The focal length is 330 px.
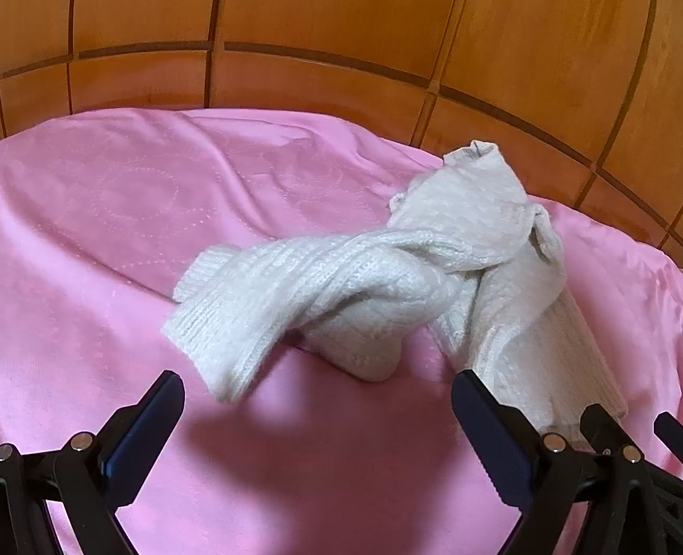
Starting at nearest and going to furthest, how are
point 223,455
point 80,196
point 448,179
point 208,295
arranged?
point 223,455, point 208,295, point 80,196, point 448,179

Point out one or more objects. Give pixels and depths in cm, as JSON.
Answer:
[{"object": "pink bedspread", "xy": [79, 247], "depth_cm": 21.3}, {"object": "cream knit sweater", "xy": [369, 289], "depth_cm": 16.5}, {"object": "wooden panelled headboard", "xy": [316, 35], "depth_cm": 40.1}]

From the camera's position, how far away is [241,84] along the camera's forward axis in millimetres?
463

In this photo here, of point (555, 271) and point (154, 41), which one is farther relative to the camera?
point (154, 41)

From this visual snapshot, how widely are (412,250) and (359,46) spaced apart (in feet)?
1.36

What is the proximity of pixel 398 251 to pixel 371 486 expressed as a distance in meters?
0.13

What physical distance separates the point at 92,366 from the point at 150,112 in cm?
44.5

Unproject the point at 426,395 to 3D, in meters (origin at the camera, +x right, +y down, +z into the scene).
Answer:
(0.059, 0.079, 0.205)

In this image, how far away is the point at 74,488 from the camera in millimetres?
39

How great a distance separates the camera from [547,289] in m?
0.27

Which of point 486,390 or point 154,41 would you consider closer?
point 486,390

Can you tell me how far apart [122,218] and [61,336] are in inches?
5.46

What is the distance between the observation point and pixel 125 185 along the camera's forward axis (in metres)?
0.28

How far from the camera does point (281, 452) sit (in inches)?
6.17

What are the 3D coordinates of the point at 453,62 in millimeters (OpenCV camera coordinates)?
(184, -337, 407)

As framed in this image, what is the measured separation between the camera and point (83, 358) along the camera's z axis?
0.503 feet

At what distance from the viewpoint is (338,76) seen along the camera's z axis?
0.45 m

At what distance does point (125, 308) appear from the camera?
0.611 feet
